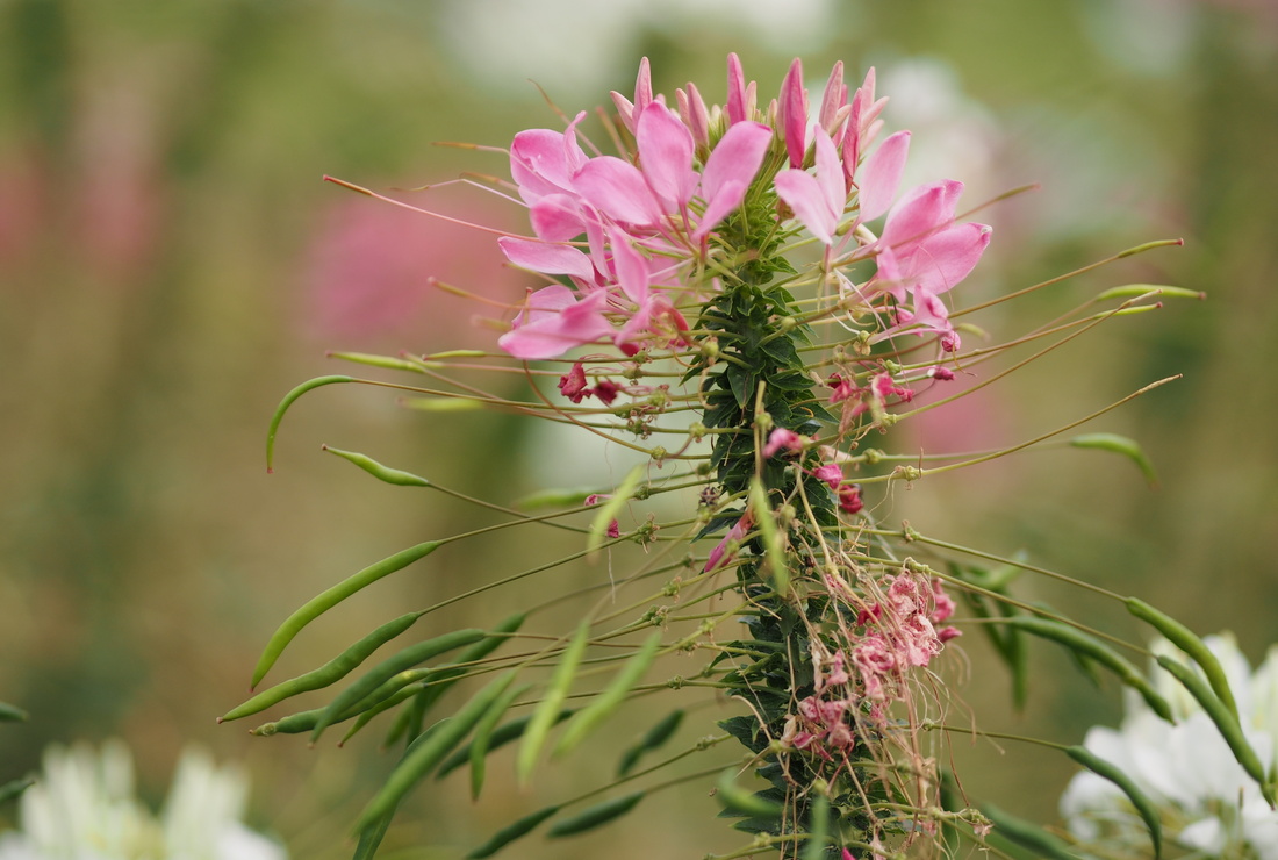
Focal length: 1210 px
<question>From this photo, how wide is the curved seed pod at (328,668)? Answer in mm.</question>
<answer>4</answer>
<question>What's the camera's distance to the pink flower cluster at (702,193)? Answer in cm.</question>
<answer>28.1</answer>
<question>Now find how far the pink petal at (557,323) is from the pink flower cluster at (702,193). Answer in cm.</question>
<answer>4.7</answer>
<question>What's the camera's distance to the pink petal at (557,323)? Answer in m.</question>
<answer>0.270</answer>
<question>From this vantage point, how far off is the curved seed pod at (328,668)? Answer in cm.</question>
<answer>27.2</answer>
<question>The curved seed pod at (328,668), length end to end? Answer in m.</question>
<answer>0.051</answer>
